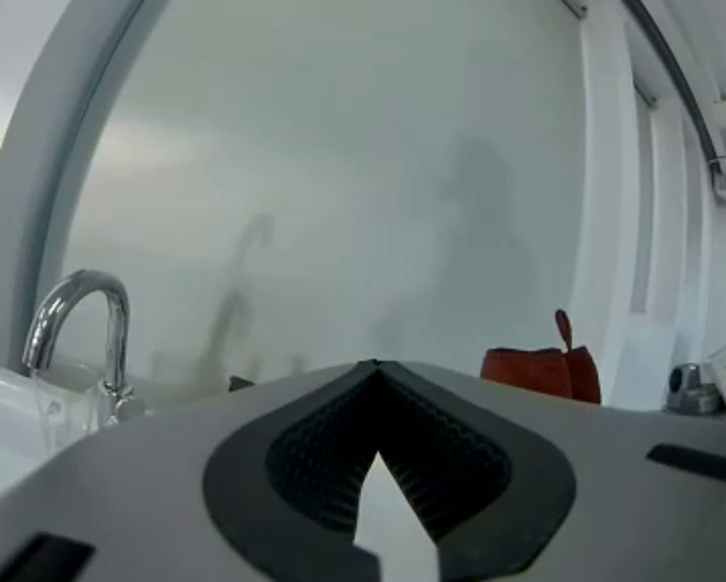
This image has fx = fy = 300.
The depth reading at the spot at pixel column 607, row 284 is 0.993 m.
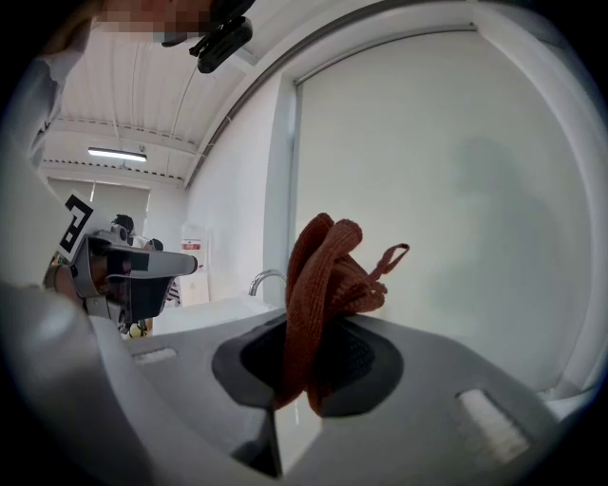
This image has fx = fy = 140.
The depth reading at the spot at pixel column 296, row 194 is 0.817 m.
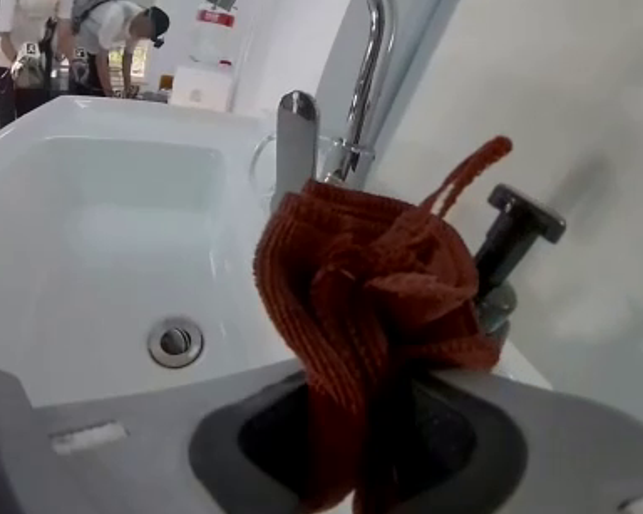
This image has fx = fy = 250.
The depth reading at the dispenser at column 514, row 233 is 0.090 m.
